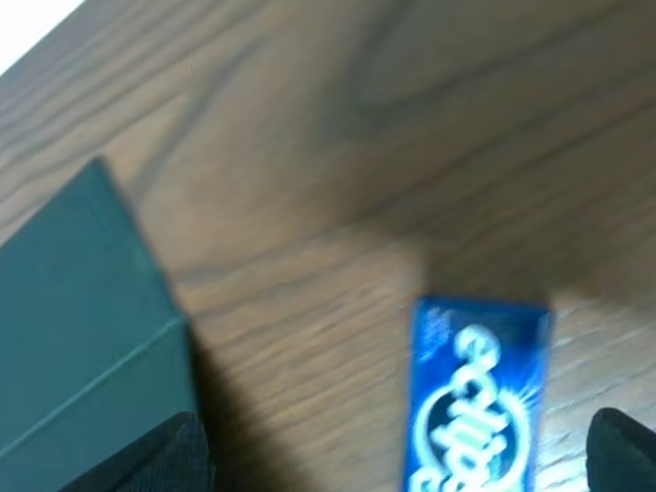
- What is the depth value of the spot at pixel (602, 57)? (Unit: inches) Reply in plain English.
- Relative to the camera, the spot at pixel (602, 57) sits at a depth of 5.8 in.
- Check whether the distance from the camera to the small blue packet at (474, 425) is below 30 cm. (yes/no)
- yes
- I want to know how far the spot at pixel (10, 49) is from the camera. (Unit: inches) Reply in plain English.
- The spot at pixel (10, 49) lies at roughly 9.9 in from the camera.
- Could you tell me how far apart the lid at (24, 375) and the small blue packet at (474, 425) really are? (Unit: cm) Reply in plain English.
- Going straight from the lid at (24, 375) to the small blue packet at (474, 425) covers 20.1 cm.
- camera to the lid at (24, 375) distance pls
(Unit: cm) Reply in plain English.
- In this image, the depth of the lid at (24, 375) is roughly 24.3 cm.
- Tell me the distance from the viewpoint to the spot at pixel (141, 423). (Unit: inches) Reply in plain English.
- The range from the camera to the spot at pixel (141, 423) is 7.7 in.
